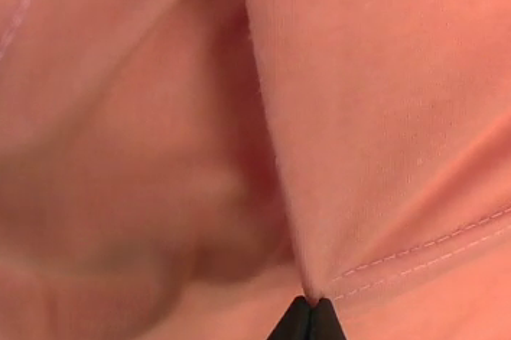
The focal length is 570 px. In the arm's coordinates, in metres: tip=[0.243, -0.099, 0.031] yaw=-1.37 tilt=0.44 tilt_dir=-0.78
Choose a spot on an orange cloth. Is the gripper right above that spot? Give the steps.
Orange cloth: pixel (453, 111)
Where the gripper would land: (294, 266)
Error right in the image ≈ 0.047 m
Error up in the image ≈ 0.038 m
Image right, in the arm's axes = (cos(yaw), sin(yaw)) = (cos(-1.37), sin(-1.37)) = (0.199, -0.980)
Image up, in the arm's axes = (-sin(yaw), cos(yaw)) = (0.980, 0.199)
Move = error right * image right + error up * image up = 0.047 * (0.199, -0.980) + 0.038 * (0.980, 0.199) = (0.047, -0.038) m
New position = tip + move = (0.243, -0.099) + (0.047, -0.038) = (0.290, -0.137) m
Length of the move = sqrt(0.047^2 + (-0.038)^2) = 0.060 m
Lined up (within 0.02 m)? 0.060 >= 0.02, so no
